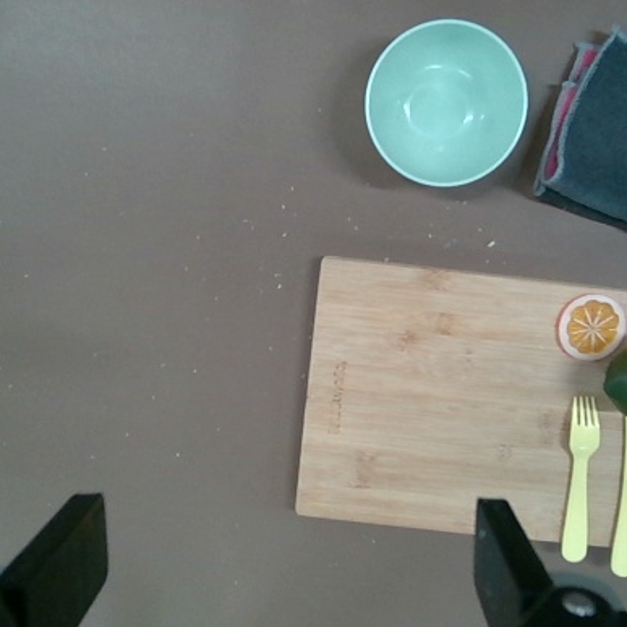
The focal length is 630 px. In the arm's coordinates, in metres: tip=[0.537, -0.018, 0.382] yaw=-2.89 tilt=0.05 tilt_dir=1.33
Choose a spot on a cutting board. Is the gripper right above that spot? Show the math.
Cutting board: pixel (443, 383)
Where the gripper would land: (331, 284)
Offset right in the image ≈ 0.094 m
Offset up in the image ≈ -0.087 m
Image right, in the arm's axes = (cos(yaw), sin(yaw)) = (cos(-2.89), sin(-2.89)) = (-0.969, -0.249)
Image up, in the arm's axes = (-sin(yaw), cos(yaw)) = (0.249, -0.969)
Move = offset right × image right + offset up × image up = 0.094 × (-0.969, -0.249) + (-0.087) × (0.249, -0.969) = (-0.113, 0.061) m
Goal = tip + move = (0.537, -0.018) + (-0.113, 0.061) = (0.424, 0.043) m
Length of the move = √((-0.113)² + 0.061²) = 0.128 m
Lined up (within 0.02 m)? 0.128 ≥ 0.02, so no
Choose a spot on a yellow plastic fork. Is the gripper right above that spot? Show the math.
Yellow plastic fork: pixel (584, 439)
Where the gripper would land: (331, 284)
Offset right in the image ≈ 0.214 m
Offset up in the image ≈ -0.135 m
Image right, in the arm's axes = (cos(yaw), sin(yaw)) = (cos(-2.89), sin(-2.89)) = (-0.969, -0.249)
Image up, in the arm's axes = (-sin(yaw), cos(yaw)) = (0.249, -0.969)
Move = offset right × image right + offset up × image up = 0.214 × (-0.969, -0.249) + (-0.135) × (0.249, -0.969) = (-0.241, 0.078) m
Goal = tip + move = (0.537, -0.018) + (-0.241, 0.078) = (0.296, 0.060) m
Length of the move = √((-0.241)² + 0.078²) = 0.253 m
Lined up (within 0.02 m)? 0.253 ≥ 0.02, so no
